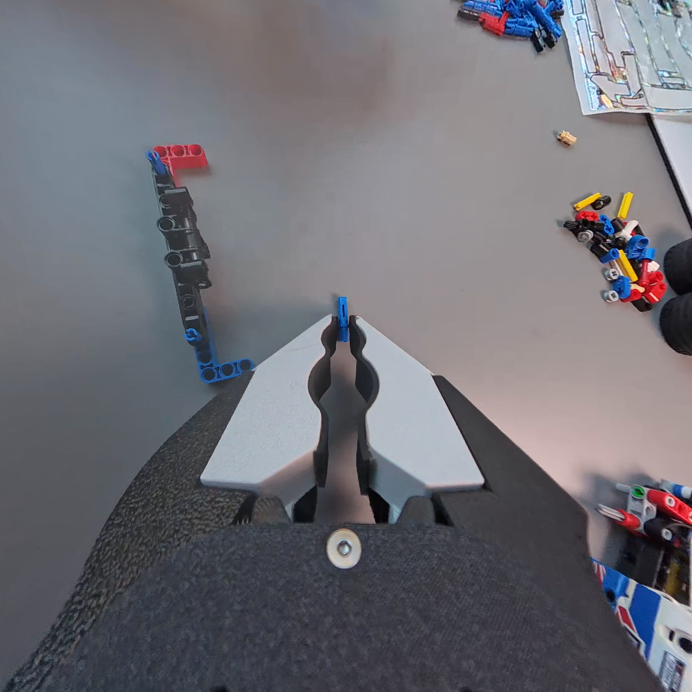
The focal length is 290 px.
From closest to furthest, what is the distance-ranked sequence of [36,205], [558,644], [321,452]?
[558,644]
[321,452]
[36,205]

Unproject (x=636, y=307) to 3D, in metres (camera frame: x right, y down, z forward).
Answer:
(0.201, -0.027, 0.201)

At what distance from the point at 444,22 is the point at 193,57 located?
0.17m

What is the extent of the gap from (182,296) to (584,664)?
146 millimetres

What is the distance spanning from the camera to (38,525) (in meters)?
0.12

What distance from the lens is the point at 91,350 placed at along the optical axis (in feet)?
0.43

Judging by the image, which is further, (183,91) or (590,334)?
(590,334)

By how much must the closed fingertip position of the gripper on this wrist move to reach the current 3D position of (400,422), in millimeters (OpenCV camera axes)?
(15, 35, -74)

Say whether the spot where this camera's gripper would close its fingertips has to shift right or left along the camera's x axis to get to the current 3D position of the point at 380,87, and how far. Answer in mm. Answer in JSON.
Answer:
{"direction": "right", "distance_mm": 22}

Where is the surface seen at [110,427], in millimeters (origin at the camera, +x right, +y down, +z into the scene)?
(-103, 36, 127)

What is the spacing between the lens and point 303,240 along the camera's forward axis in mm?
159

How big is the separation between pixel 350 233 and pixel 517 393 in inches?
5.32

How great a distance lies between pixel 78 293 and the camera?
0.13 metres

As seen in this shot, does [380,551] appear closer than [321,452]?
Yes

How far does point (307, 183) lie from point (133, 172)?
0.09 m

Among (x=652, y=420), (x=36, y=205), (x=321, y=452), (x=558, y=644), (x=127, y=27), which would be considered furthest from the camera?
(x=652, y=420)

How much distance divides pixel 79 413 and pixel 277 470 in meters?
0.12

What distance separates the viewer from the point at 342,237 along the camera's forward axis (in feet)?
0.54

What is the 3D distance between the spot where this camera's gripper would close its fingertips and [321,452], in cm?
9.1

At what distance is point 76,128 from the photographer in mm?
143

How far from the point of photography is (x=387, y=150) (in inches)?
7.08

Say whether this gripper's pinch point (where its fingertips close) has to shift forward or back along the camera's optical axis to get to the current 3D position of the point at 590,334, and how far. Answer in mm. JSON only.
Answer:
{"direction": "forward", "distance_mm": 37}

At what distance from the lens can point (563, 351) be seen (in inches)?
7.22

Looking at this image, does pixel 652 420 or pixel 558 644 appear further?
pixel 652 420

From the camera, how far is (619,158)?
222 millimetres

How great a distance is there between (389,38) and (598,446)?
295 millimetres

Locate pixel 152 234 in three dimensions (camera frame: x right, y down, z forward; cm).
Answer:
(-9.5, -5.5, 14.3)
